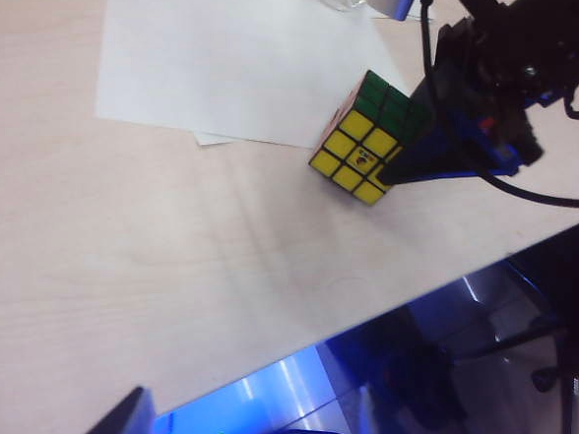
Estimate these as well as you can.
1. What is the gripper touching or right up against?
A puzzle cube
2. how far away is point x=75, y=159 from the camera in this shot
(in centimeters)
27.9 cm.
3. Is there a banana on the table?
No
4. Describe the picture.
A black and blue gripper is at a puzzle cube with yellow and green faces on a light wooden table, next to sheets of white paper.
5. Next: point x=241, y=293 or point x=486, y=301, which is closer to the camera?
Point x=241, y=293.
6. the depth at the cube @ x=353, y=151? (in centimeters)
30.8 cm.
